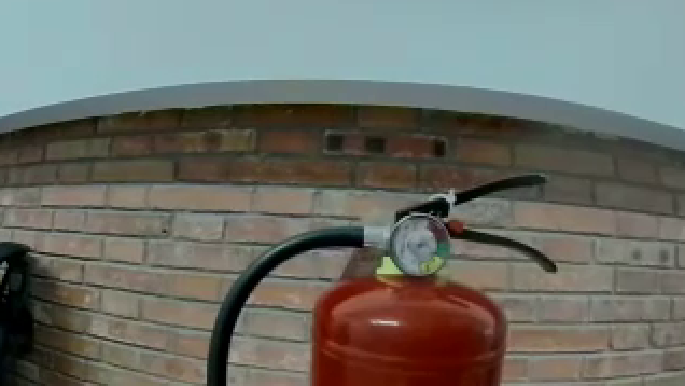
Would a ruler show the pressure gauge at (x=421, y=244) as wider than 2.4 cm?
Yep.
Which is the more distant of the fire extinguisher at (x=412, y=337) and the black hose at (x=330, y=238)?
black hose
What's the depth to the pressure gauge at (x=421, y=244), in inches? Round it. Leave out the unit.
7
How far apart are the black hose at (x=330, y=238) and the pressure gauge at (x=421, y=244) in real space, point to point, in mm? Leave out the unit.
59
